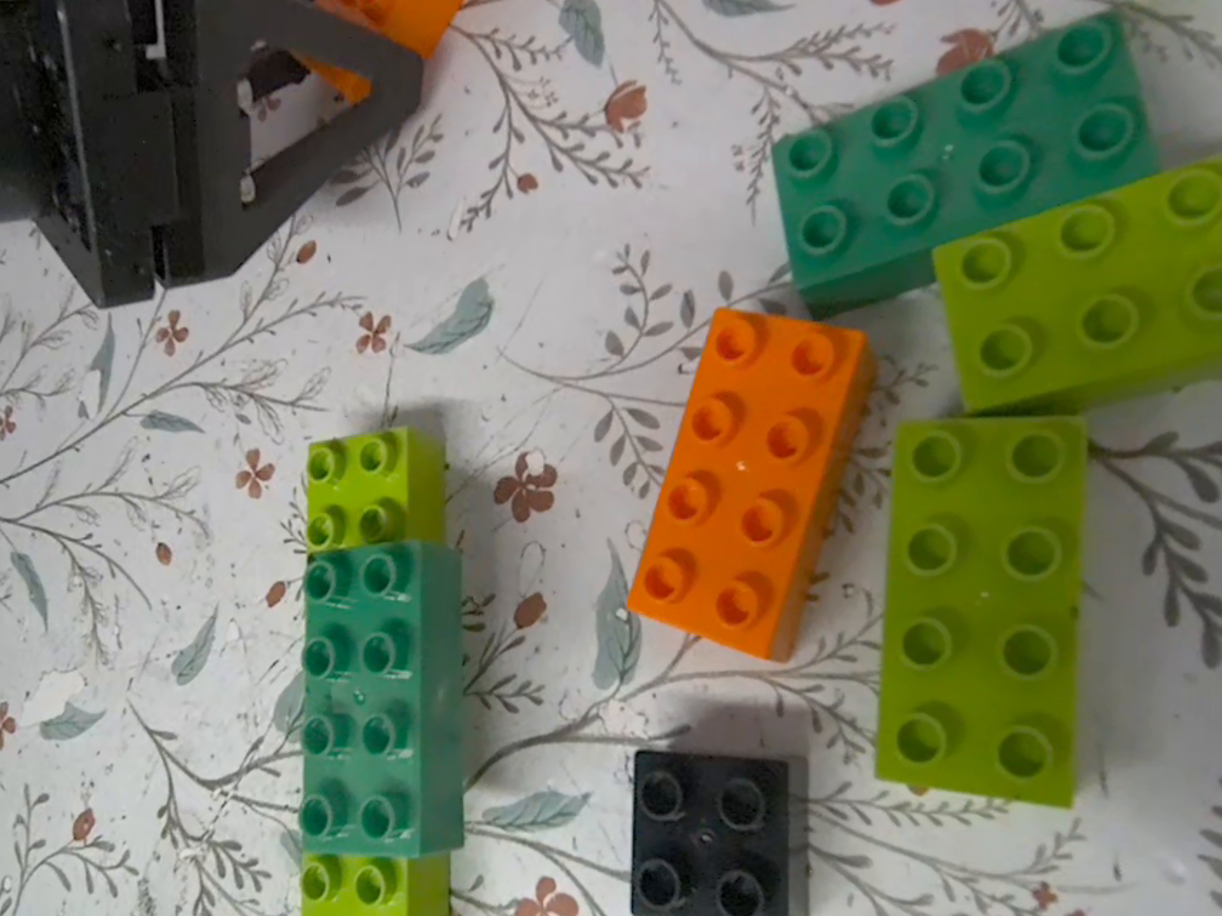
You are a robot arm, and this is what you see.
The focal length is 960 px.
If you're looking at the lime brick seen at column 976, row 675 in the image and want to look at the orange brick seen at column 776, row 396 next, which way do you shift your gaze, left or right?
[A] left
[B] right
[A]
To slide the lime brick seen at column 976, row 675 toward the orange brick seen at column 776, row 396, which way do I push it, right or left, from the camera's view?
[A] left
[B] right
[A]
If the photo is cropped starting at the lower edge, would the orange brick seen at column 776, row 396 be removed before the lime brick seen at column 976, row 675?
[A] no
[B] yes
[A]
